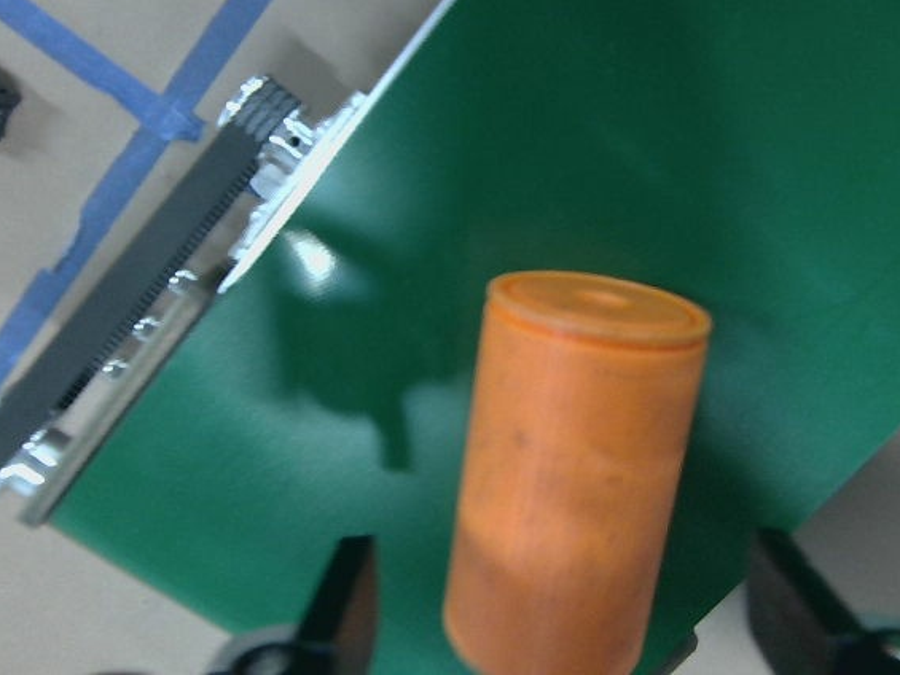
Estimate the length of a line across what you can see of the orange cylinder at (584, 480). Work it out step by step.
True size ≈ 4.5 cm
Opposite edges: (464, 464), (675, 493)
Size in the image = √((675 - 464)² + (493 - 464)²) = 213 px
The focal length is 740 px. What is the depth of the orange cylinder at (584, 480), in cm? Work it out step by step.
Distance = focal length · true size / size in the image = 740 · 4.5 / 213 = 15.6 cm
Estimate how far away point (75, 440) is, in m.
0.174
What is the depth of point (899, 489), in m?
0.277
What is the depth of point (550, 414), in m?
0.144
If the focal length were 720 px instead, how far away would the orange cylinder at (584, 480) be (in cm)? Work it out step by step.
Distance = focal length · true size / size in the image = 720 · 4.5 / 213 = 15.2 cm
